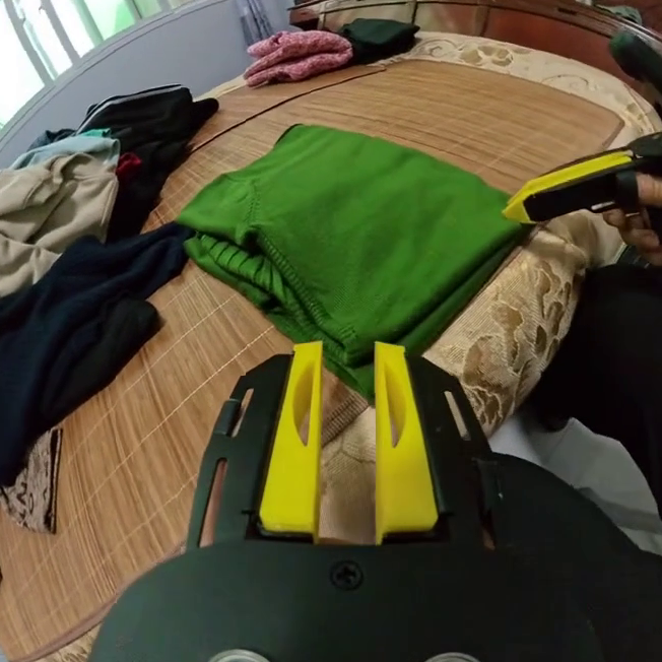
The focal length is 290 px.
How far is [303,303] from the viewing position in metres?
0.30

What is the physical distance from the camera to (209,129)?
88.1 centimetres

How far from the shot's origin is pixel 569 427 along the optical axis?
0.79m

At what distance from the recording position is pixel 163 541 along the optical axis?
9.08 inches

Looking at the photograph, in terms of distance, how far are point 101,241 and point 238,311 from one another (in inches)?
17.91

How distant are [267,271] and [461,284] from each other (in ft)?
0.69

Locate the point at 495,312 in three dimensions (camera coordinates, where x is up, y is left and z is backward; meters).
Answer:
(0.023, -0.180, -0.283)

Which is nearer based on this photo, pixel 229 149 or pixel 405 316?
pixel 405 316

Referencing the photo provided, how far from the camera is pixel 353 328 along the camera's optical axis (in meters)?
0.27

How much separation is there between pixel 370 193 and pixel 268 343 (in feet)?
0.75

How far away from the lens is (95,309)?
1.272 ft

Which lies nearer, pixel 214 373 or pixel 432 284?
pixel 432 284

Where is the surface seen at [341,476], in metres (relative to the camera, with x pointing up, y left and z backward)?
(-0.132, -0.009, -0.240)

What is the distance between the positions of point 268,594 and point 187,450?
0.30m

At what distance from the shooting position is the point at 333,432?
0.26 metres

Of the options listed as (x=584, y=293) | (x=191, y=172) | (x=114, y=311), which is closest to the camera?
(x=584, y=293)

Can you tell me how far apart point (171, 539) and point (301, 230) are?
37.9 centimetres

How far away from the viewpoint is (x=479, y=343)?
0.27 meters

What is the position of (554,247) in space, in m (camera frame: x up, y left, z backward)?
(0.120, -0.300, -0.309)

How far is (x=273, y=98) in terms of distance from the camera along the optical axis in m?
0.90

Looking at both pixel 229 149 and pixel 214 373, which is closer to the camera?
pixel 214 373

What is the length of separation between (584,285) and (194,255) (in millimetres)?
605

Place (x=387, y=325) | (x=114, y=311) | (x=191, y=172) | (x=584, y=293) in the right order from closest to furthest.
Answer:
(x=387, y=325)
(x=584, y=293)
(x=114, y=311)
(x=191, y=172)
